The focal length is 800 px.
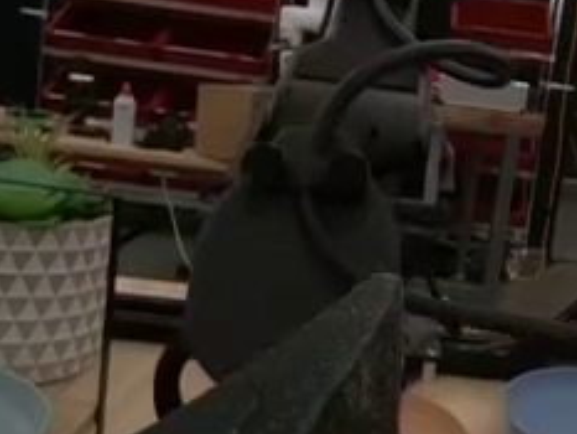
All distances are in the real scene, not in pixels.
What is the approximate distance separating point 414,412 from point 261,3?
3310 millimetres

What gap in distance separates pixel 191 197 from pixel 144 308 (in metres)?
2.806

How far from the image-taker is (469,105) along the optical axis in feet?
8.935

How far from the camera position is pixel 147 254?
3630 mm

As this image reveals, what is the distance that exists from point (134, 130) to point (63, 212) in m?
2.451

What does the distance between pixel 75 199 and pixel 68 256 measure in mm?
44

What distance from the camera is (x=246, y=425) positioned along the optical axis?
0.069 m

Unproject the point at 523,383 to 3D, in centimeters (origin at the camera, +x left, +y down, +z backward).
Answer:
(-20.2, 14.4, -67.3)

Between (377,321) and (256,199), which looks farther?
(256,199)

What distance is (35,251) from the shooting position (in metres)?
0.647

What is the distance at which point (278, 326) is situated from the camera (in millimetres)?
237

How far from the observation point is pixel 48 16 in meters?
3.935

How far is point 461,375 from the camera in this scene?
73.7cm

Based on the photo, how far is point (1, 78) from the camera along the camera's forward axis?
12.963 feet

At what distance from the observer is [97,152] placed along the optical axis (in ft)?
9.507

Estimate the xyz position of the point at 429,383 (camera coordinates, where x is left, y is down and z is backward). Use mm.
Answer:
(-127, 150, -720)

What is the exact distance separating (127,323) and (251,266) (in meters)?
0.566

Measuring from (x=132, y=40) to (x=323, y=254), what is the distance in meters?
3.786

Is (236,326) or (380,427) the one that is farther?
(236,326)

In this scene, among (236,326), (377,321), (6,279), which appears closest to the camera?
(377,321)

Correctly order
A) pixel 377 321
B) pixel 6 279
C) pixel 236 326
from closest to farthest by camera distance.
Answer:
pixel 377 321, pixel 236 326, pixel 6 279

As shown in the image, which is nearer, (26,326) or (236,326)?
(236,326)

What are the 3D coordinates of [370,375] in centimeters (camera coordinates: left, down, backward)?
(-0.9, 1.7, -8.6)
